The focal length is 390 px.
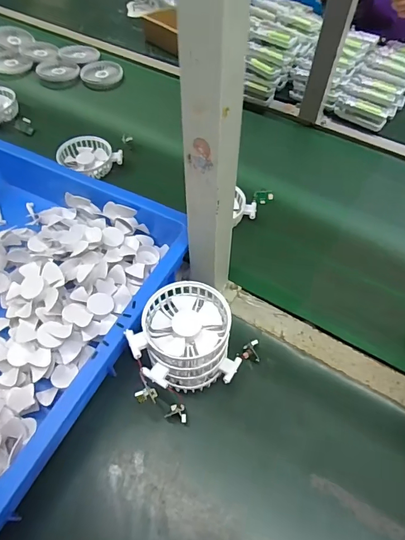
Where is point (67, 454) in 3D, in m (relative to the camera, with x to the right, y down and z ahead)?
(-0.143, 0.196, 0.415)

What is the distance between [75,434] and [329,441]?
27.8 cm

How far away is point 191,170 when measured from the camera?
36.8cm

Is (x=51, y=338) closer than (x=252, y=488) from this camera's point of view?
No

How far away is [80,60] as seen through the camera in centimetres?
85.3

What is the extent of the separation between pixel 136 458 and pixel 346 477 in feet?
0.73

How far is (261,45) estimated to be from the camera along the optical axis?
76.7 cm

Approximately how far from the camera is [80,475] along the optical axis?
0.40m

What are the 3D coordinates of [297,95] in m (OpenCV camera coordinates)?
(0.187, -0.342, 0.766)

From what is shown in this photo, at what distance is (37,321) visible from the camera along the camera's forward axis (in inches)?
18.06

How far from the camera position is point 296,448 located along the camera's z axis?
42.3 centimetres

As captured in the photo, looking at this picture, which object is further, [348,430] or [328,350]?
[328,350]

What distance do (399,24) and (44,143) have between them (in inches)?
34.12

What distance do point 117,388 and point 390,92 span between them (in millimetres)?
717

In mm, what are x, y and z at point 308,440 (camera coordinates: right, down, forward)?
(116, 187, 426)

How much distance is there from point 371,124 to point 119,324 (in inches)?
23.45

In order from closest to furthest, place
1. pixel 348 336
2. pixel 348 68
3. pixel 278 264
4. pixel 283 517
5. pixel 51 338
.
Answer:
pixel 283 517
pixel 51 338
pixel 348 336
pixel 278 264
pixel 348 68

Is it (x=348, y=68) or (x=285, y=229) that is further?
(x=348, y=68)

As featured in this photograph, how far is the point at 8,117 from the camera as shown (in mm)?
726

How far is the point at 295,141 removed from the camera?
0.75 m

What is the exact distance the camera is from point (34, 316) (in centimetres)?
46.0

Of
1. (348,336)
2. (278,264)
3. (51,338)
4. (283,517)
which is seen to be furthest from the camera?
(278,264)
